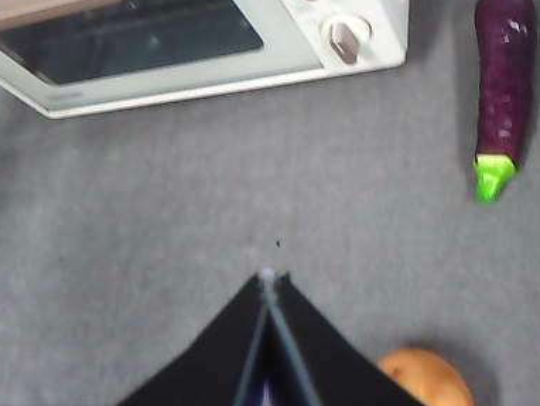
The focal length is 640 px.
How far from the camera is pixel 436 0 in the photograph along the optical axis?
0.529m

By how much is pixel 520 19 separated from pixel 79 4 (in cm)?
30.4

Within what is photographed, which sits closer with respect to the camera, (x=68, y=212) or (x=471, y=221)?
(x=471, y=221)

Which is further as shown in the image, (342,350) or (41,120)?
(41,120)

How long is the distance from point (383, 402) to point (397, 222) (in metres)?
0.390

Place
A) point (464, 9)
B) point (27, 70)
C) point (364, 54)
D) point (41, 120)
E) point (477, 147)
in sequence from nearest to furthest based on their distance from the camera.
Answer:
point (477, 147)
point (364, 54)
point (464, 9)
point (27, 70)
point (41, 120)

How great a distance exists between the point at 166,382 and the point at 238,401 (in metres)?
0.010

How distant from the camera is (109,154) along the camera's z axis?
619 mm

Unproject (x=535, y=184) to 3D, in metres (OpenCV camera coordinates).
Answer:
(0.181, -0.013, 0.435)

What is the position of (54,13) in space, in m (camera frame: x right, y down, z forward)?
(-0.145, -0.128, 0.425)

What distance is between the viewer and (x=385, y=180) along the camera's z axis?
484 mm

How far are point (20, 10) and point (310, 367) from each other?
0.416m

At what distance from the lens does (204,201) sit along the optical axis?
548 mm

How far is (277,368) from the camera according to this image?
0.114 metres

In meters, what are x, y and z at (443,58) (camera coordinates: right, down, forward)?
(0.139, -0.116, 0.504)

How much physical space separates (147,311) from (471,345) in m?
0.255

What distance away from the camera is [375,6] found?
0.427m

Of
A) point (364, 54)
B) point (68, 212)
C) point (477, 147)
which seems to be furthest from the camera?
point (68, 212)

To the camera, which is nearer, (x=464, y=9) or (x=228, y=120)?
(x=464, y=9)

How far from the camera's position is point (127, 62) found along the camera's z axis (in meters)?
0.538

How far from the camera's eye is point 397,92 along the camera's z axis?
51.0 centimetres

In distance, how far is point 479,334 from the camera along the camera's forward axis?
1.359ft

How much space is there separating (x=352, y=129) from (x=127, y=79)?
8.07 inches
